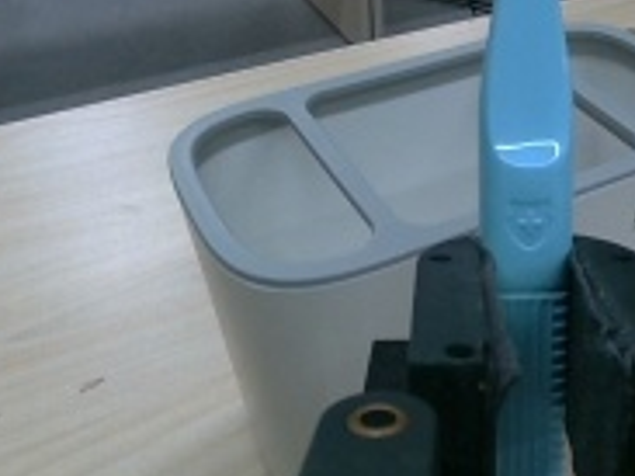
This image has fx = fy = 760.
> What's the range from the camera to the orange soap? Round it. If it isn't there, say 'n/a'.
n/a
> Need depth of the point at (272,192) from the camera. No need to be exact.
226 mm.
> Tell me if the light blue toothbrush is beyond 210 mm from the camera. True or false? If it isn't there, say 'n/a'.
False.
